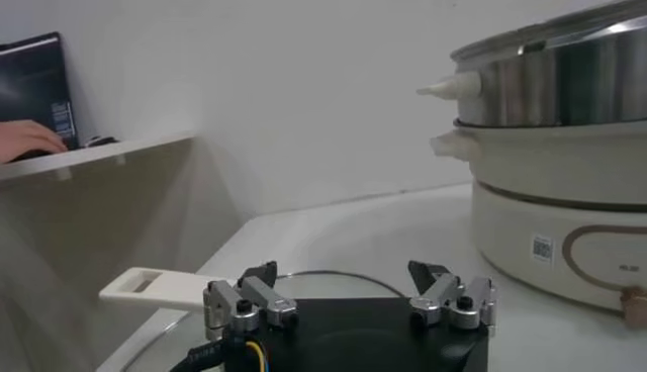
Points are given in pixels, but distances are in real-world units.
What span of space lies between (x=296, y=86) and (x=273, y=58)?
0.226ft

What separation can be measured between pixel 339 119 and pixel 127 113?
457 millimetres

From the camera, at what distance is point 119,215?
0.784 metres

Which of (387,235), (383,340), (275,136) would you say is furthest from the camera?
(275,136)

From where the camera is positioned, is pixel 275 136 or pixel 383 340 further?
pixel 275 136

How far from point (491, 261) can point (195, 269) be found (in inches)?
26.74

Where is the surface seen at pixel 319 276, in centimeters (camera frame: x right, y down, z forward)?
(-0.9, 10.9, 41.4)

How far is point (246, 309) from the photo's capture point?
0.148 m

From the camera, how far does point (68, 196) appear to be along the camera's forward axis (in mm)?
788

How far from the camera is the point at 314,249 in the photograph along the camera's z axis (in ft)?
1.661

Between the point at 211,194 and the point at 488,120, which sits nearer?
the point at 488,120

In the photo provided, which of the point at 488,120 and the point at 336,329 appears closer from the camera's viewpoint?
the point at 336,329

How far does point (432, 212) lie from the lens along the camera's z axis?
0.546m

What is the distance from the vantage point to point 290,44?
2.054 feet

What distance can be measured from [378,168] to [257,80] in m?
0.297

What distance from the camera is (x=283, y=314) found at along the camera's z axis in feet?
0.478

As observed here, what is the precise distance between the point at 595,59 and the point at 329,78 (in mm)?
475

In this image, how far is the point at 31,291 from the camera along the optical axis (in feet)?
2.921

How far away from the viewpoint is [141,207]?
0.771 m

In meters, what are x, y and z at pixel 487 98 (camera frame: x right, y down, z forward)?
(0.138, -0.077, 0.282)

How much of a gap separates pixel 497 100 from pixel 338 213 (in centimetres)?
40.6

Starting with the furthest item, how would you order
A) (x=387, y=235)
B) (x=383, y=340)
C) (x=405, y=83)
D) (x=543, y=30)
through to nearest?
1. (x=405, y=83)
2. (x=387, y=235)
3. (x=543, y=30)
4. (x=383, y=340)

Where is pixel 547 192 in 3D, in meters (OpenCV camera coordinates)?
(0.174, 0.003, 0.260)
